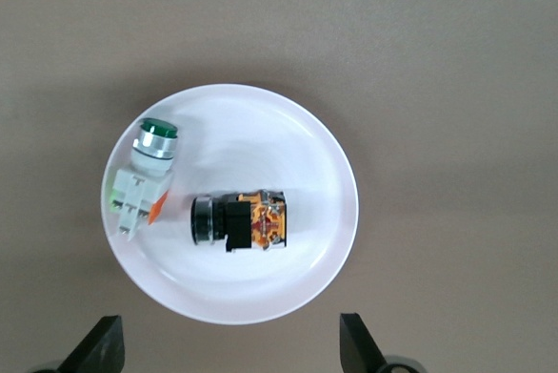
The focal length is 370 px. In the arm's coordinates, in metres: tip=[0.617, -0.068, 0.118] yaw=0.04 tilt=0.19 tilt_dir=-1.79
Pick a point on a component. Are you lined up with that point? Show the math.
Component: at (248, 217)
Spot straight below the gripper: (245, 228)
Error right in the picture ≈ 0.002 m
Error up in the picture ≈ 0.008 m
Picture right, in the arm's axes = (cos(yaw), sin(yaw)) = (cos(0.04), sin(0.04)) = (0.999, 0.040)
Picture up, in the arm's axes = (-sin(yaw), cos(yaw)) = (-0.040, 0.999)
Move = error right × picture right + error up × picture up = 0.002 × (0.999, 0.040) + 0.008 × (-0.040, 0.999) = (0.002, 0.008) m
Goal = tip + move = (0.617, -0.068) + (0.002, 0.008) = (0.619, -0.060) m
Length of the move = √(0.002² + 0.008²) = 0.008 m
Lined up (within 0.02 m)? 0.008 < 0.02, so yes
